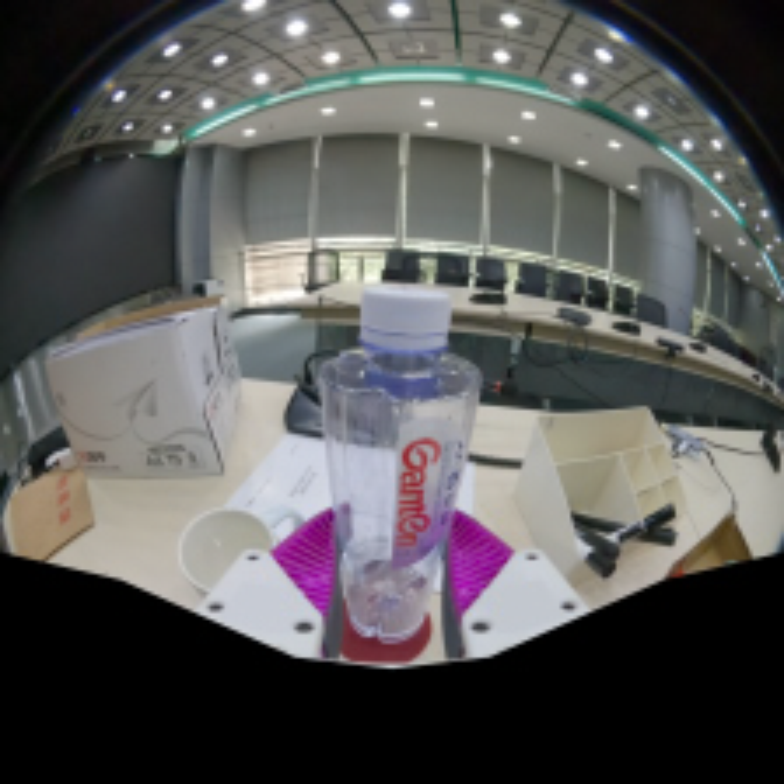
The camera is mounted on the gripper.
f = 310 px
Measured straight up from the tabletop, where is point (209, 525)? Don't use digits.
Nine centimetres.
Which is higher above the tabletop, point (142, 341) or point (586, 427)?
Point (142, 341).
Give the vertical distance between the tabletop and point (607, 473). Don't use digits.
Seven centimetres.
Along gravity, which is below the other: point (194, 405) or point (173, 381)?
Point (194, 405).
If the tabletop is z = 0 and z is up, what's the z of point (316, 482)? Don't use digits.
Zero centimetres.
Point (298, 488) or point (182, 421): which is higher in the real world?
Point (182, 421).
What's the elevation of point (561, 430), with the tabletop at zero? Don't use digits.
Ten centimetres.
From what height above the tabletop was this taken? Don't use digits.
Twenty-eight centimetres.
